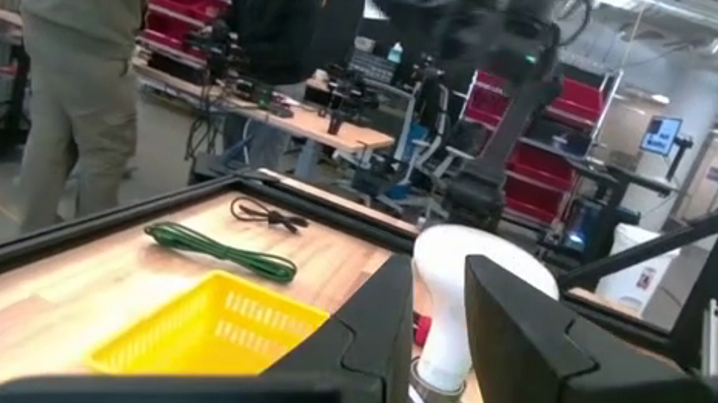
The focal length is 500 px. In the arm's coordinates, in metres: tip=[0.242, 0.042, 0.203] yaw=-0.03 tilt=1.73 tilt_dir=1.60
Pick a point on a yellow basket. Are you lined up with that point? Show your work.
Yellow basket: pixel (228, 328)
Spot straight below the gripper: below the image
Offset right in the image ~ -0.090 m
Offset up in the image ~ 0.274 m
Image right, in the arm's axes = (cos(yaw), sin(yaw)) = (cos(-0.03), sin(-0.03)) = (1.000, -0.030)
Image up, in the arm's axes = (-sin(yaw), cos(yaw)) = (0.030, 1.000)
Move = offset right * image right + offset up * image up = -0.090 * (1.000, -0.030) + 0.274 * (0.030, 1.000) = (-0.082, 0.277) m
Target = tip + move = (0.242, 0.042) + (-0.082, 0.277) = (0.160, 0.319) m
Distance to move = sqrt((-0.082)**2 + 0.277**2) = 0.289 m
Lined up (within 0.02 m)? 0.289 >= 0.02, so no
